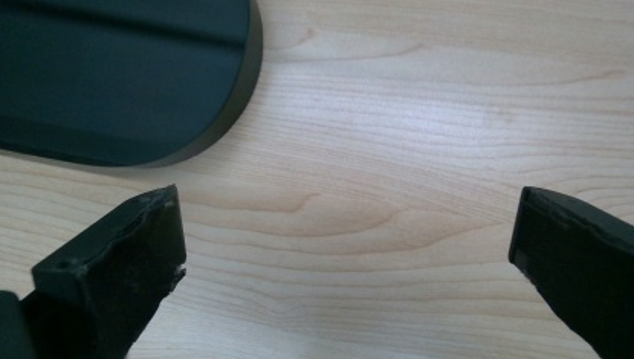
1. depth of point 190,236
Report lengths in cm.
20.2 centimeters.
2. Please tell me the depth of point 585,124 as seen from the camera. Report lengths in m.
0.185 meters.
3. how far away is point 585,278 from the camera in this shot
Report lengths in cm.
6.7 centimeters.
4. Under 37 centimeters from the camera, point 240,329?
Yep.
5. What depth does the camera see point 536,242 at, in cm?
7.9 centimeters.
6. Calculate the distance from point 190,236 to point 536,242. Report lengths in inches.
7.1 inches.
